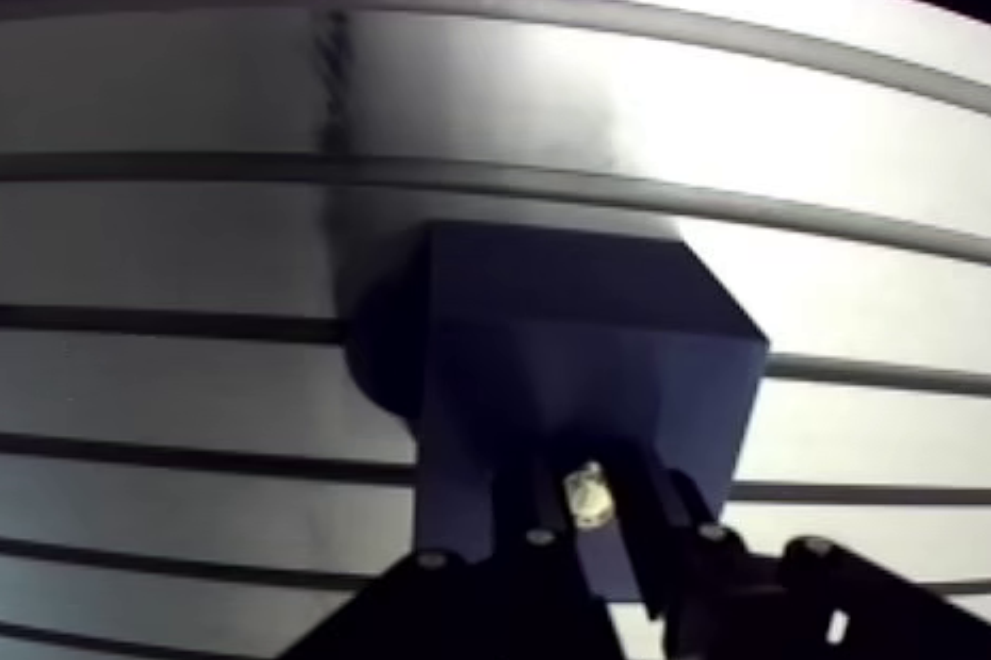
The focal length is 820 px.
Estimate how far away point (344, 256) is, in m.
0.231
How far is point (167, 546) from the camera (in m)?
0.285
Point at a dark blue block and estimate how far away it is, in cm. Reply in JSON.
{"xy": [591, 339], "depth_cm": 16.8}
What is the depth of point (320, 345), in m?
0.246
